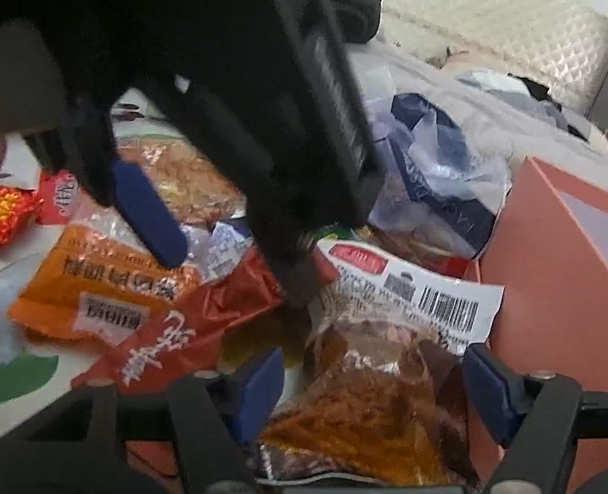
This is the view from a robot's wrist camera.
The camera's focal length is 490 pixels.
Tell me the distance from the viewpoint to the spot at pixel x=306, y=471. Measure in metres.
Approximately 0.167 metres
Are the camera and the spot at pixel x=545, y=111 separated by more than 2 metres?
No
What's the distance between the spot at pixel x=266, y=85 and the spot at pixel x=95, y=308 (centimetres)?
Approximately 17.2 centimetres
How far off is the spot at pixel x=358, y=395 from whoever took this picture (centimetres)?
Approximately 18.5 centimetres
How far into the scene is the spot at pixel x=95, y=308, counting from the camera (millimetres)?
Approximately 219 millimetres
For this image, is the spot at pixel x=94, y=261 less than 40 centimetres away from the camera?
Yes
